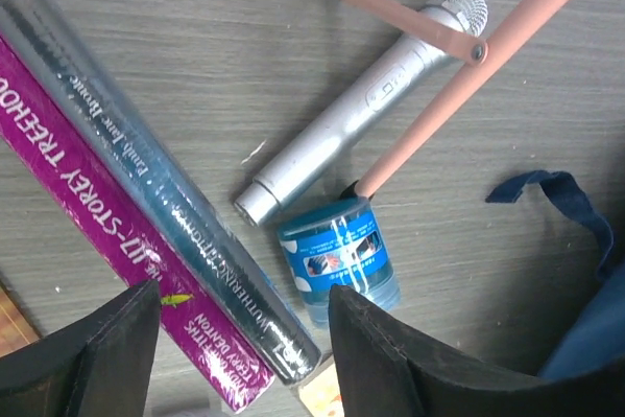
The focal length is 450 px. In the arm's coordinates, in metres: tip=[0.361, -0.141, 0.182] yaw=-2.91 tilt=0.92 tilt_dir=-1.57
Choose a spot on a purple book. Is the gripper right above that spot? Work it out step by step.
Purple book: at (69, 162)
Where the gripper would land: (229, 287)
Offset right in the image ~ -0.057 m
Offset up in the image ~ 0.045 m
Image right, in the arm's axes = (cos(yaw), sin(yaw)) = (cos(-2.91), sin(-2.91)) = (-0.973, -0.230)
Image up, in the arm's axes = (-sin(yaw), cos(yaw)) = (0.230, -0.973)
Move = offset right * image right + offset up * image up = -0.057 * (-0.973, -0.230) + 0.045 * (0.230, -0.973) = (0.066, -0.031) m
New position = tip + move = (0.361, -0.141) + (0.066, -0.031) = (0.427, -0.172) m
Distance to move = sqrt(0.066**2 + (-0.031)**2) = 0.073 m
Lined up (within 0.02 m)? 0.073 >= 0.02, so no
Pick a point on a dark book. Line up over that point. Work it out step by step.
Dark book: at (163, 192)
Where the gripper would land: (229, 287)
Offset right in the image ~ -0.024 m
Offset up in the image ~ 0.033 m
Image right, in the arm's axes = (cos(yaw), sin(yaw)) = (cos(-2.91), sin(-2.91)) = (-0.973, -0.230)
Image up, in the arm's axes = (-sin(yaw), cos(yaw)) = (0.230, -0.973)
Move = offset right * image right + offset up * image up = -0.024 * (-0.973, -0.230) + 0.033 * (0.230, -0.973) = (0.031, -0.027) m
New position = tip + move = (0.361, -0.141) + (0.031, -0.027) = (0.392, -0.168) m
Distance to move = sqrt(0.031**2 + (-0.027)**2) = 0.041 m
Already lined up (within 0.02 m)? 0.041 >= 0.02, so no
